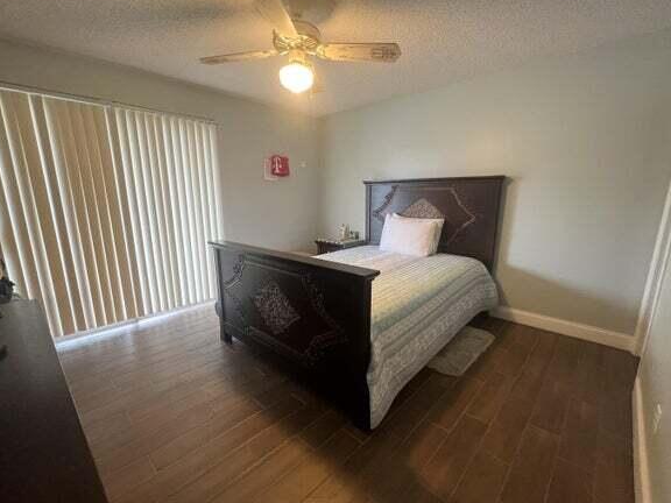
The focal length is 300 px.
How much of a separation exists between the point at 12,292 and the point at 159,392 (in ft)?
3.62

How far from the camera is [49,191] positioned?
233 cm

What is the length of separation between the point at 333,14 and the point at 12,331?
231 centimetres

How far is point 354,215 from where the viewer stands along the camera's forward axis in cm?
399

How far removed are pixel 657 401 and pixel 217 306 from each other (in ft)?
9.01

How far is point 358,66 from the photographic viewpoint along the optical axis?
2.55 meters

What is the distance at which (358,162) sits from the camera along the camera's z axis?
3.84m

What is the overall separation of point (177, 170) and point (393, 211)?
229 centimetres

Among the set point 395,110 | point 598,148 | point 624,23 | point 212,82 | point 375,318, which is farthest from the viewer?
point 395,110

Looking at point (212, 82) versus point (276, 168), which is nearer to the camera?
point (212, 82)

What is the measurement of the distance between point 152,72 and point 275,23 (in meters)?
1.79

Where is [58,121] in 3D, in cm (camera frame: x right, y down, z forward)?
(-210, -98, 232)

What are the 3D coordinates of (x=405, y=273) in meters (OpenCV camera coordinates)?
(0.55, 0.17, 2.35)

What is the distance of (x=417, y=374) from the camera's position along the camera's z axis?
2107 millimetres

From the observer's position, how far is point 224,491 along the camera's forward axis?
1284mm

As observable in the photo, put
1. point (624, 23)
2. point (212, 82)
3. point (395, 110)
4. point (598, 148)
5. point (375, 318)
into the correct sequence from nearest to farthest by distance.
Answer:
point (375, 318) < point (624, 23) < point (598, 148) < point (212, 82) < point (395, 110)

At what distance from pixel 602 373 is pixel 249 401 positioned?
240cm

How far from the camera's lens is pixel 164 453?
1.48 metres

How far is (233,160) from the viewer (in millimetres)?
3343

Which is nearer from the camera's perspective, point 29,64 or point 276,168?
point 29,64

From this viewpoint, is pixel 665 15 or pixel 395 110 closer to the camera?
pixel 665 15

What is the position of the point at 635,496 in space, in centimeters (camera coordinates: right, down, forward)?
(126, 103, 122)

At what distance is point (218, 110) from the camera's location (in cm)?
316
